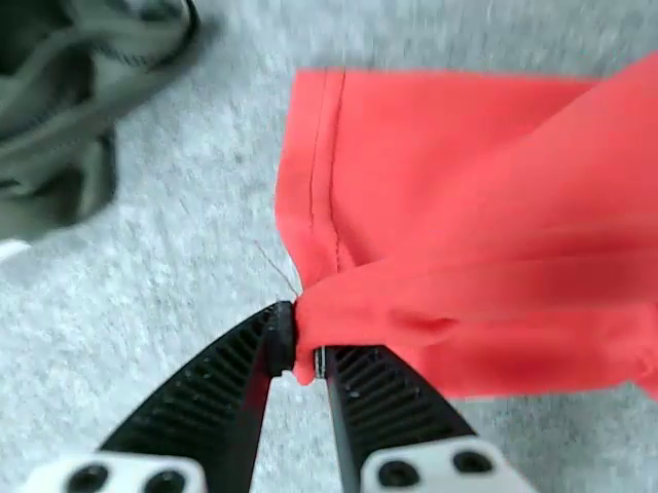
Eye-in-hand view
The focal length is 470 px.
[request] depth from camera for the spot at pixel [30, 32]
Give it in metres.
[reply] Close to 0.177 m.
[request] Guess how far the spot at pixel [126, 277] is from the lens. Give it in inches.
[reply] 8.6 in from the camera.
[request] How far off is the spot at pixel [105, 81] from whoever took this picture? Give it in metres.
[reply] Its depth is about 0.188 m.
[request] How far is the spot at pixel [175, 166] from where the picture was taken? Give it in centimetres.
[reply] Roughly 20.0 cm.
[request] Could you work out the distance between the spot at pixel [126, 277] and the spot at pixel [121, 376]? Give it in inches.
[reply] It comes to 2.2 in.
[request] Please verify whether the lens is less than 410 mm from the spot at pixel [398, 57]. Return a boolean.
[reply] True
